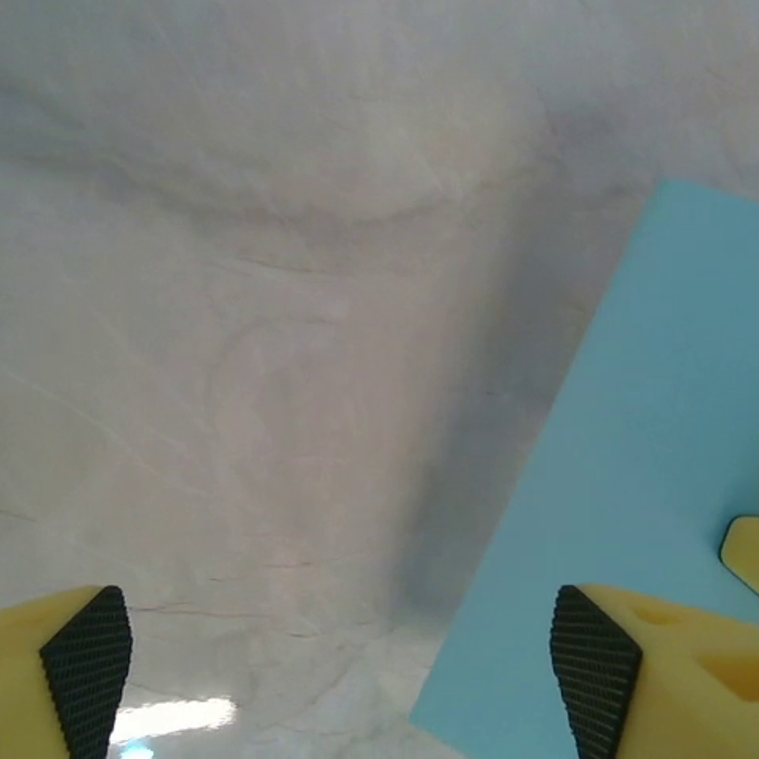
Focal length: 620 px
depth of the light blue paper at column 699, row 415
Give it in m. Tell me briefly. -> 0.186 metres, roughly.
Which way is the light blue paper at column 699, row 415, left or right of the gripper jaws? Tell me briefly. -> right
